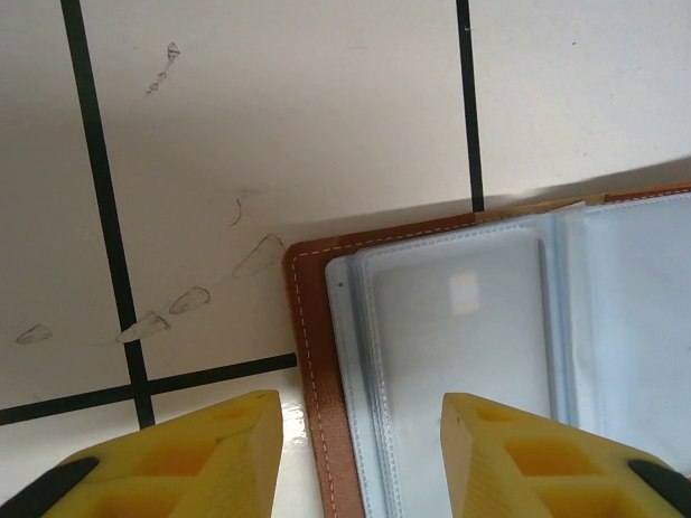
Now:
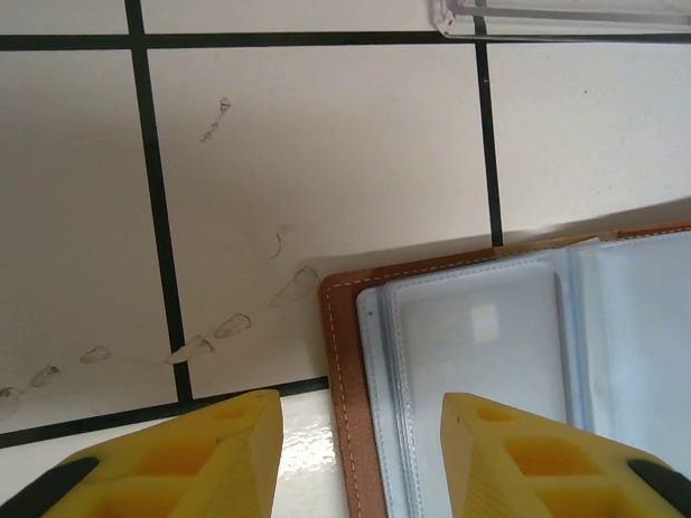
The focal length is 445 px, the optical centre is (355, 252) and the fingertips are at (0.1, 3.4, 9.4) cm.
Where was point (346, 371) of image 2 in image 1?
[315, 348]
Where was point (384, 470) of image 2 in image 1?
[358, 450]
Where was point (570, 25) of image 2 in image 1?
out of view
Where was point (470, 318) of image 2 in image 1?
[449, 288]
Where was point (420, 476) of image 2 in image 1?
[396, 455]
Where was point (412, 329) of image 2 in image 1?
[386, 300]
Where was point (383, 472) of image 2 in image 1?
[357, 452]
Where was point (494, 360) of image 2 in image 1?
[474, 333]
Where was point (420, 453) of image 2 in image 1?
[395, 432]
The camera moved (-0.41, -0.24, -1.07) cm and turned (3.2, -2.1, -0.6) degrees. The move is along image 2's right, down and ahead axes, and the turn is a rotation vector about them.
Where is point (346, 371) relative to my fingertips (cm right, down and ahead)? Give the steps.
In image 1: (315, 348)
Lens distortion: small
Without the rotation = (315, 348) rotated by (-3.2, 2.1, 0.6) degrees = (330, 374)
Disparity in x = 330 − 346 = -16 px
Pixels from centre = 330 − 355 = -25 px
Depth = (focal length × move right − pixels from centre × move ahead) / disparity = (445 × (-0.41) − (-25) × (-1.07)) / (-16) = (-182.45 − 26.75) / (-16) = -209.2 / (-16) = 13.1 cm
Right of the camera = (x − centre x) × depth / focal length = (346 − 355) × 13.1 / 445 = -0.3 cm
Down from the camera = (y − centre y) × depth / focal length = (371 − 252) × 13.1 / 445 = 3.5 cm
Offset = (right, down, depth) − fingertips = (-0.3, 3.5, 13.1) − (0.1, 3.4, 9.4) = (-0.4, 0.1, 3.7) cm
Between the fingers? no
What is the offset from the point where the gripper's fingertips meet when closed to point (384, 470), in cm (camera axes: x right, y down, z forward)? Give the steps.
In image 1: (358, 450)
Lens distortion: small
Without the rotation = (358, 450) rotated by (-3.2, 2.1, 0.6) degrees = (372, 481)
Disparity in x = 372 − 384 = -12 px
Pixels from centre = 372 − 355 = 17 px
Depth = (focal length × move right − pixels from centre × move ahead) / disparity = (445 × (-0.41) − 17 × (-1.07)) / (-12) = (-182.45 − (-18.19)) / (-12) = -164.26 / (-12) = 13.7 cm
Right of the camera = (x − centre x) × depth / focal length = (384 − 355) × 13.7 / 445 = 0.9 cm
Down from the camera = (y − centre y) × depth / focal length = (470 − 252) × 13.7 / 445 = 6.7 cm
Offset = (right, down, depth) − fingertips = (0.9, 6.7, 13.7) − (0.1, 3.4, 9.4) = (0.8, 3.3, 4.3) cm
Between the fingers? no
